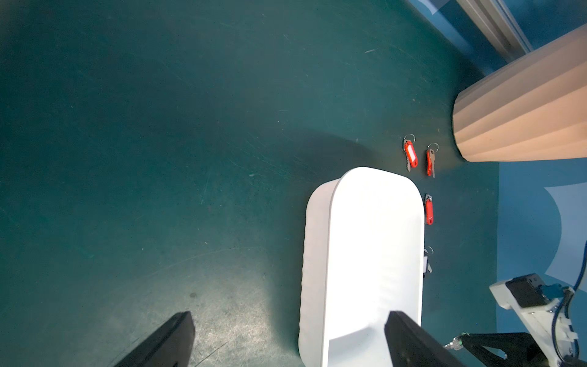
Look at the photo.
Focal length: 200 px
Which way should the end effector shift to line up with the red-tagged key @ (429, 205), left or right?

Right.

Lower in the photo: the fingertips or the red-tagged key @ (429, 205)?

The fingertips.

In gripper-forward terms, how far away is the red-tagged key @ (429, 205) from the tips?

Around 27.1 cm.

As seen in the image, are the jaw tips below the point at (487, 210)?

Yes.

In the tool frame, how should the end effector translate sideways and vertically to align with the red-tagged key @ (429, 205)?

Right by 26.2 cm / down by 10.5 cm.

